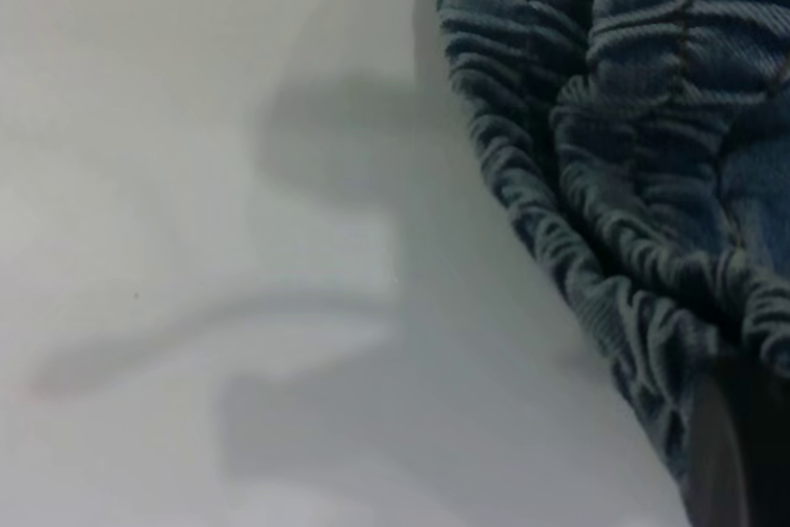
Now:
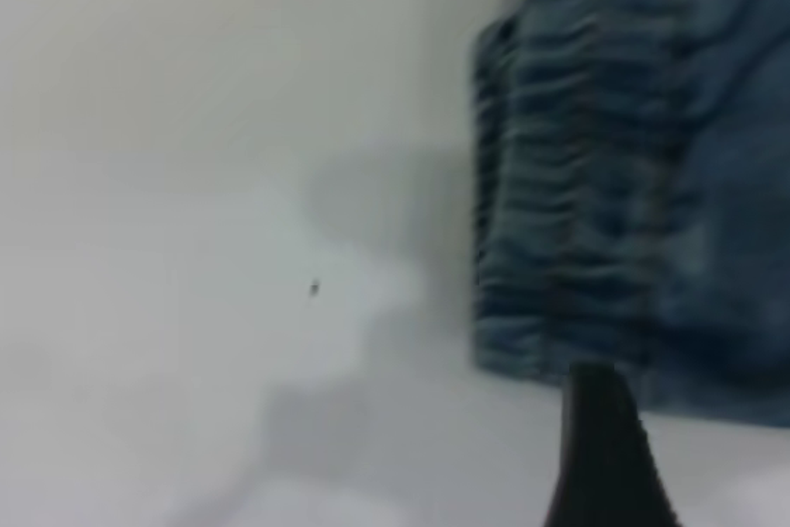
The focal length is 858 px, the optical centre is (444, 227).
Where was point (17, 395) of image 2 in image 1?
out of view
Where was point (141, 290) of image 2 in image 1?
out of view
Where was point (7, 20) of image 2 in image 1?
out of view
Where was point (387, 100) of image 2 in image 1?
out of view
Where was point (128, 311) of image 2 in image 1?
out of view
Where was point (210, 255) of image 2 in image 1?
out of view
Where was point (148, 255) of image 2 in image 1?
out of view
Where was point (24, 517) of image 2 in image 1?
out of view
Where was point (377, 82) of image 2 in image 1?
out of view
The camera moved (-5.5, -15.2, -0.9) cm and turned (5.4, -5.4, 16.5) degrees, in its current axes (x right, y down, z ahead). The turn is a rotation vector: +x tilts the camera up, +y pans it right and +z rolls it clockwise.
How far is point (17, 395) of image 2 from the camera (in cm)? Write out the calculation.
Same point in image 1: out of view, so can't triangulate
Depth ≈ 34.4 cm
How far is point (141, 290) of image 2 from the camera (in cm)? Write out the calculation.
Same point in image 1: out of view, so can't triangulate
Depth ≈ 34.9 cm
